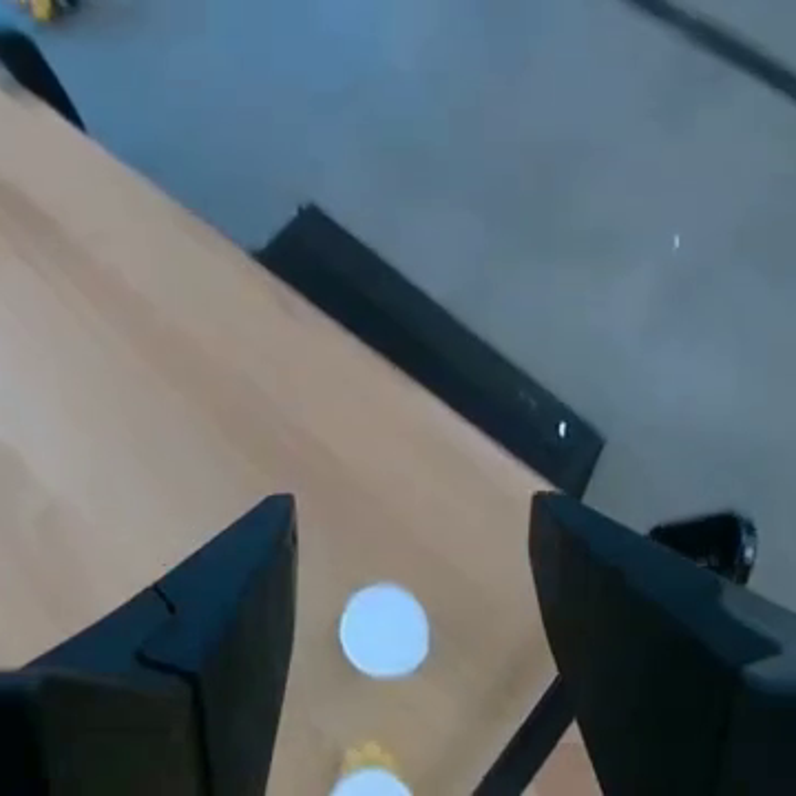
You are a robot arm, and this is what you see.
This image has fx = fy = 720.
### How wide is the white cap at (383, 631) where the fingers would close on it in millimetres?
26

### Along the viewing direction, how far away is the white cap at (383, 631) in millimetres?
210

